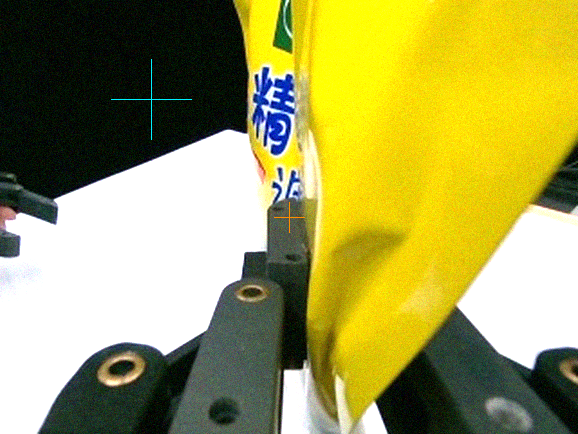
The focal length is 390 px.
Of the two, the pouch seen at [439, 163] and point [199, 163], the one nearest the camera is the pouch seen at [439, 163].
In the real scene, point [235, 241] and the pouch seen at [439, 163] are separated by 41.2 centimeters, point to point.
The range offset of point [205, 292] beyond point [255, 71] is 27.0 centimeters.
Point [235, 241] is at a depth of 44.9 centimeters.
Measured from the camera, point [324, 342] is 7.2 centimeters away.
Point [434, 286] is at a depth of 5.0 centimeters.
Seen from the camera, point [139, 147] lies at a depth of 111.1 centimeters.
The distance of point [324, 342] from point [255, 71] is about 7.8 centimeters.
